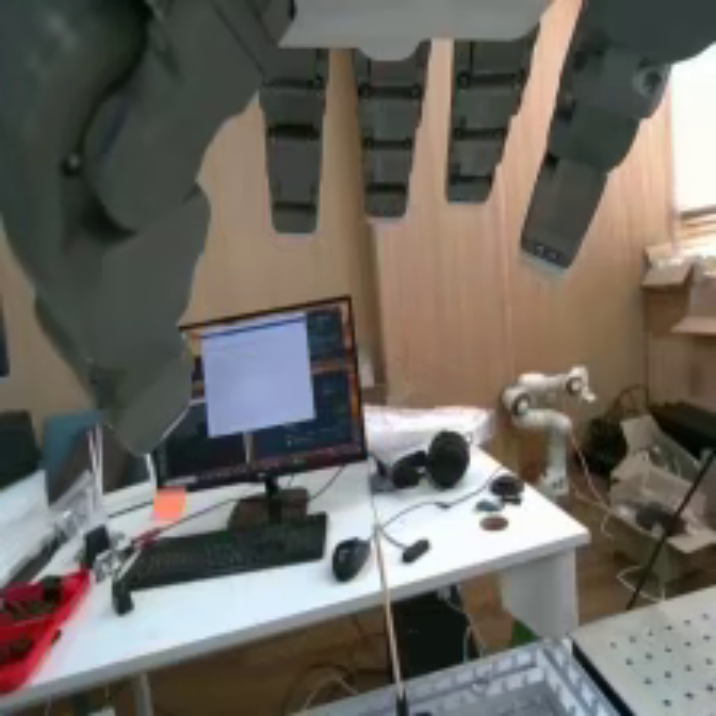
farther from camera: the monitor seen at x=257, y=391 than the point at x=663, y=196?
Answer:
No.
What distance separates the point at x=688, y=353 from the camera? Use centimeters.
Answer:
267.1 cm.
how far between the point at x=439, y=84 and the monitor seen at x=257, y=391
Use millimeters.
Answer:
2152 mm.
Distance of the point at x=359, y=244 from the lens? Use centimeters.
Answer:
281.6 cm.
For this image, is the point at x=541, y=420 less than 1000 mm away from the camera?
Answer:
No.
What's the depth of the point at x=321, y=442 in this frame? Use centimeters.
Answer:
110.7 cm.
